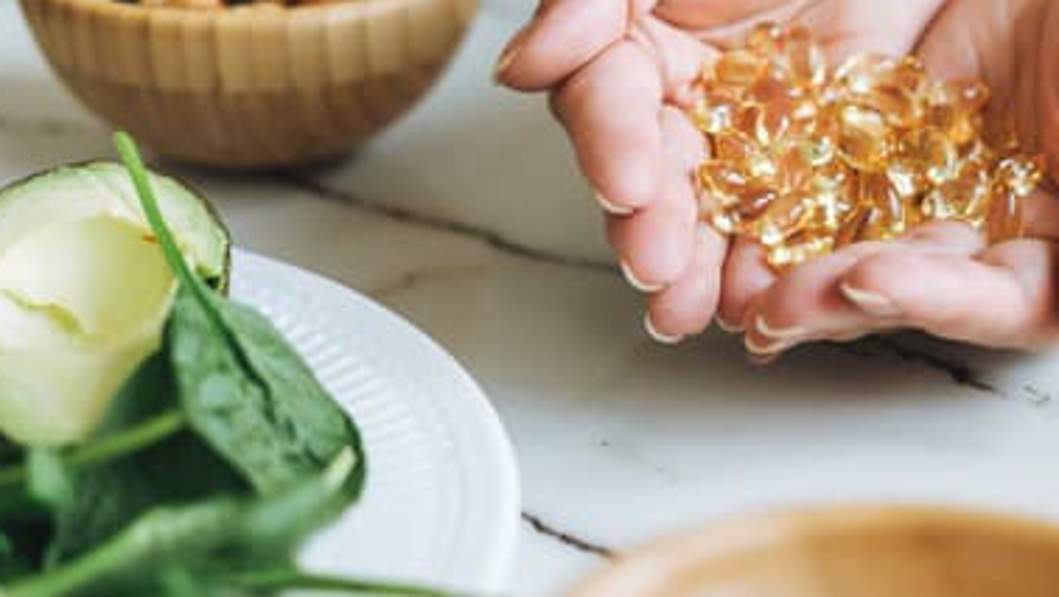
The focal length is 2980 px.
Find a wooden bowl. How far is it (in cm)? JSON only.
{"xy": [247, 46], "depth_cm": 81.5}
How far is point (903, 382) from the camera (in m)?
0.76
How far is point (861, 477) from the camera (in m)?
0.72
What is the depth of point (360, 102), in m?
0.84
